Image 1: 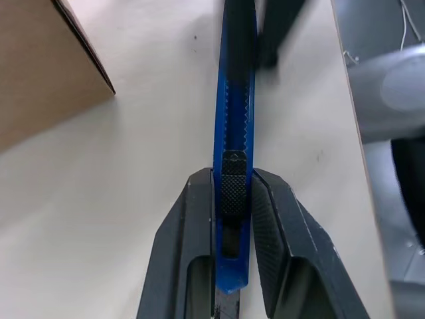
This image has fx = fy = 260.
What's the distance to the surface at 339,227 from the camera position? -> About 3.9 in.
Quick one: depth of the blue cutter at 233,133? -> About 3.9 in.
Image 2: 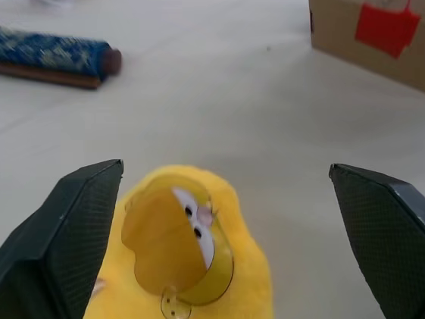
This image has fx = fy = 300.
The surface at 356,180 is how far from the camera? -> About 3.5 in.
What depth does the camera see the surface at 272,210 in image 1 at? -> About 2.7 in.
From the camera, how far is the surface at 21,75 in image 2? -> About 10.9 in.
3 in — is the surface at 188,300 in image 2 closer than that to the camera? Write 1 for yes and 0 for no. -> 0
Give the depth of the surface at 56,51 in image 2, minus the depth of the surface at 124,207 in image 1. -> 7.0 in.
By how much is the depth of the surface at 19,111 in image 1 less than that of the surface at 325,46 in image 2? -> 8.6 in.
